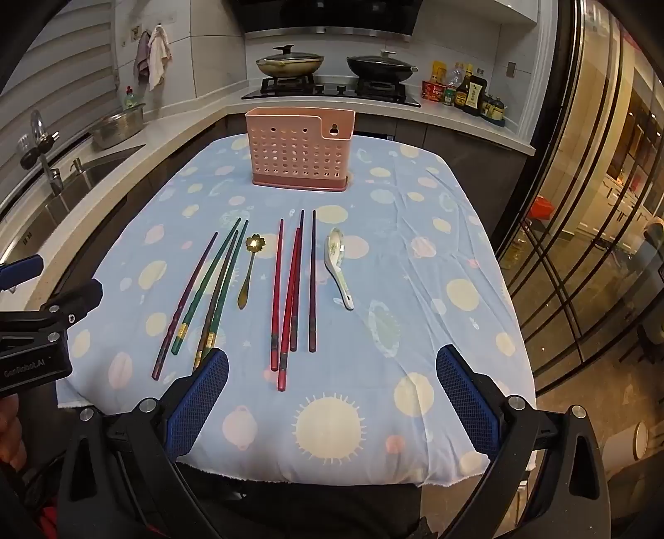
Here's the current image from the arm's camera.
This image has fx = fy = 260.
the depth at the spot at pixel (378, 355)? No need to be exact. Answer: About 0.26 meters.
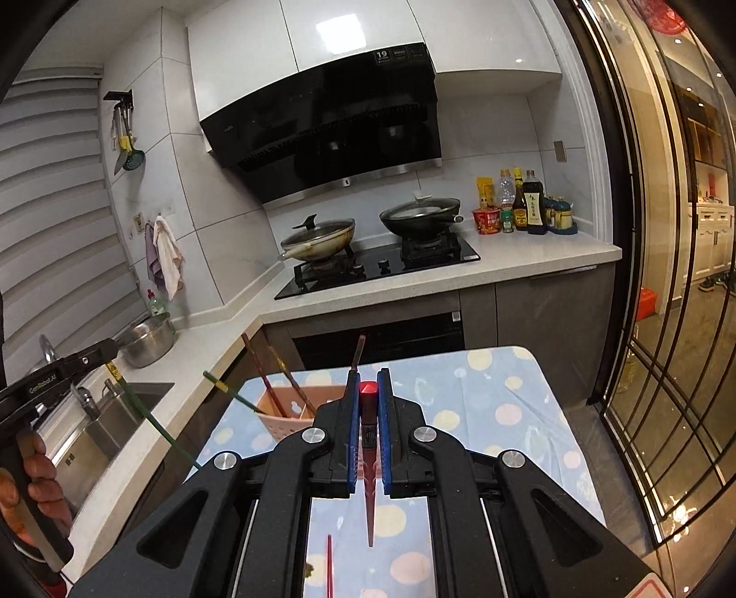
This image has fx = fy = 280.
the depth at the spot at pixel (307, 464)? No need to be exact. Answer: About 0.07 meters.
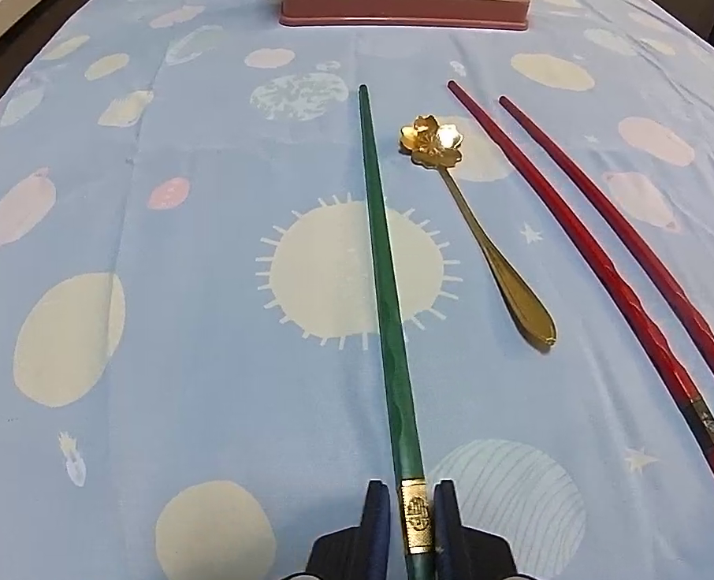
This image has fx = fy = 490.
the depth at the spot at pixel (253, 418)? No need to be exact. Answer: About 0.14 meters.
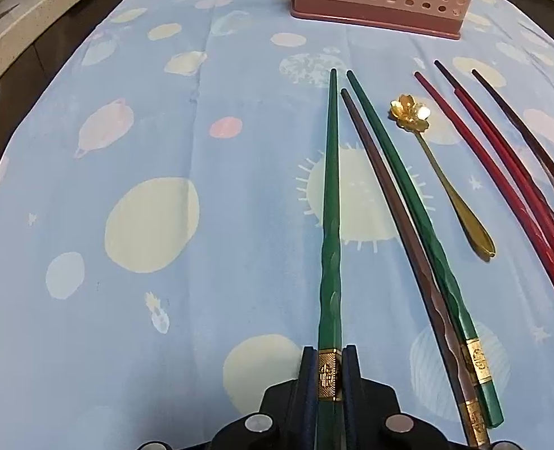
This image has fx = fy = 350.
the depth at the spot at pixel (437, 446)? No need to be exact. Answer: About 0.06 meters.
